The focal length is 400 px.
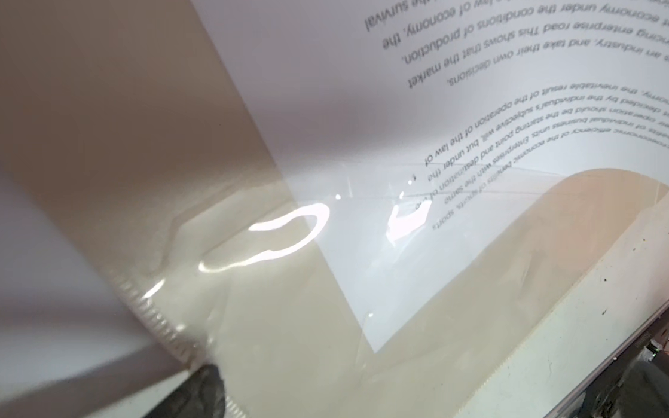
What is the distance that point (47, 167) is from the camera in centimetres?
8.0

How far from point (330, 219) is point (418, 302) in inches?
2.25

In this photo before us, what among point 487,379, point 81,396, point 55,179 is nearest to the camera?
point 55,179

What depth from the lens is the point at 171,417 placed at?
9.1 centimetres

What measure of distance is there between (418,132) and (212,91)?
56 millimetres

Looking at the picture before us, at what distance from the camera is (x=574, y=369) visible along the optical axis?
298 millimetres

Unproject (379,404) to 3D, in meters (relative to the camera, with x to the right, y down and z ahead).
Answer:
(0.020, 0.072, 0.167)

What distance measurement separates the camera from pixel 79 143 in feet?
0.262

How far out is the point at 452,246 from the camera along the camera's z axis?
0.145 metres

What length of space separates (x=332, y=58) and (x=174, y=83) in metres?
0.032

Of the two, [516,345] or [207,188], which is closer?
[207,188]

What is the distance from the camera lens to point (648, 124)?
12.6cm

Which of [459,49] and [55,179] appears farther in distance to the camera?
[459,49]

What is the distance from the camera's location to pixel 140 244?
0.306 feet

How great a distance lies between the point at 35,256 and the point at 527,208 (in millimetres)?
155

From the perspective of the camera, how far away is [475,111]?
119mm

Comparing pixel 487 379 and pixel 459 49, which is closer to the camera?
pixel 459 49

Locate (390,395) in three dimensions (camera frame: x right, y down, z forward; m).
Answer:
(0.024, 0.069, 0.168)

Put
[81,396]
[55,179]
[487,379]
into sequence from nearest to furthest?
[55,179]
[81,396]
[487,379]

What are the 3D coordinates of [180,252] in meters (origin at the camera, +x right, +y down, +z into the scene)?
(-0.032, 0.008, 0.098)

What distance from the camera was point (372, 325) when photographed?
14.3 centimetres

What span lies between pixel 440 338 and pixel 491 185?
66 millimetres
